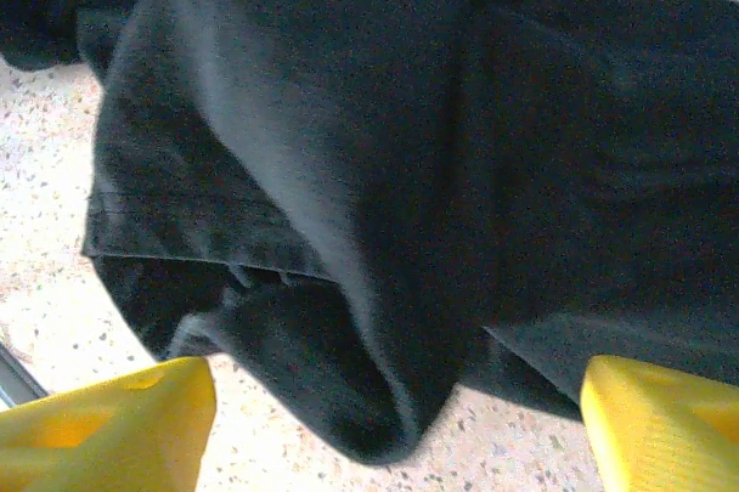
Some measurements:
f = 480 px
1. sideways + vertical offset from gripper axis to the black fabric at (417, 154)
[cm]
right: 0.5 centimeters, up: 3.4 centimeters
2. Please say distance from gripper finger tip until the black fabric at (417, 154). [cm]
around 4.9 centimeters
